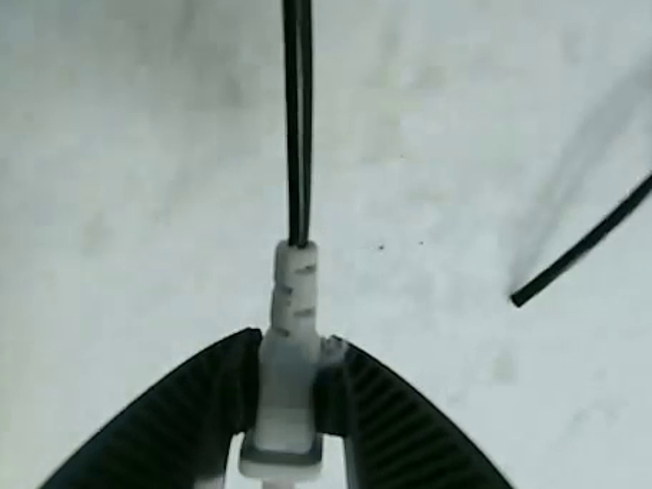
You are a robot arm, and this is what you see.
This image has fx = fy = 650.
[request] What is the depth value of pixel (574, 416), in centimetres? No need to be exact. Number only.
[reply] 26
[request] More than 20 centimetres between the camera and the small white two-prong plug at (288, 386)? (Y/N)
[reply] N
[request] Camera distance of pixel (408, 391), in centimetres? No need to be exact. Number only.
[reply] 11
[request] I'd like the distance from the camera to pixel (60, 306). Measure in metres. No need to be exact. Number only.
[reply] 0.18
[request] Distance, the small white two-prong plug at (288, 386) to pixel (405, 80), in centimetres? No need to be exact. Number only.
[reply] 12
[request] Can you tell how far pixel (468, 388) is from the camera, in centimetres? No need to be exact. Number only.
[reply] 24
